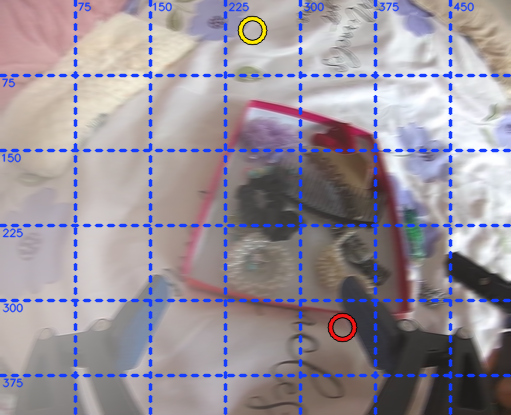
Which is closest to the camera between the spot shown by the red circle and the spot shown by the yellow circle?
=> spot shown by the red circle
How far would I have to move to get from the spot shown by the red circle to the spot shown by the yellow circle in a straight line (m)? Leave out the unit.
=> 0.578
